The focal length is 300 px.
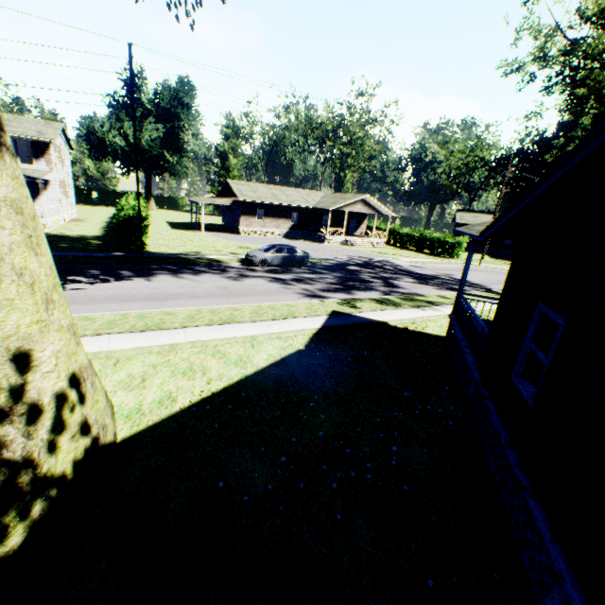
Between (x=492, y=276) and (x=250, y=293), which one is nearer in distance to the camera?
(x=250, y=293)

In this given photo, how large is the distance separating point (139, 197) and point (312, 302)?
13.1m

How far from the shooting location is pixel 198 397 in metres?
7.51

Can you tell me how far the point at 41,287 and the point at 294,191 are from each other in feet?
143

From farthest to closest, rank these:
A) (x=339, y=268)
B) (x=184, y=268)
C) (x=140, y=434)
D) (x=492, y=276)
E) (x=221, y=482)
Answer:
(x=492, y=276) > (x=339, y=268) > (x=184, y=268) > (x=140, y=434) > (x=221, y=482)

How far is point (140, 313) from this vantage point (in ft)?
38.7

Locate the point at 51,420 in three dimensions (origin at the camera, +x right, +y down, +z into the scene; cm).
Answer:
(-353, 166, 425)

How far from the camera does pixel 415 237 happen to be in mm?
45281

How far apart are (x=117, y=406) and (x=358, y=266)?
898 inches

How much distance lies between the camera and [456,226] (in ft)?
177

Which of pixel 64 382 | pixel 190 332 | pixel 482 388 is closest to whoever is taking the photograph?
pixel 64 382

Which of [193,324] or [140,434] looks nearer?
[140,434]

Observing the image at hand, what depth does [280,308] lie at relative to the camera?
1399cm

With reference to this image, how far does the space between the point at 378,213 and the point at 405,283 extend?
22555mm

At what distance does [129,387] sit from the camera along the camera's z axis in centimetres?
761

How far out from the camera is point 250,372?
8805 millimetres

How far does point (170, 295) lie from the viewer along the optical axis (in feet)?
47.4

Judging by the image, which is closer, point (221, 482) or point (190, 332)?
point (221, 482)

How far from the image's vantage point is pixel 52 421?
14.0 ft

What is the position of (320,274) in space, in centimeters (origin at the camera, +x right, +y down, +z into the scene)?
(135, -205, 2220)

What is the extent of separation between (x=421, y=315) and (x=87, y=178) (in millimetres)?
93536

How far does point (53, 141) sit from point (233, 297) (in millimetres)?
28027

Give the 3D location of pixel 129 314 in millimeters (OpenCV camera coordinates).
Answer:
(-6617, 453, 11602)
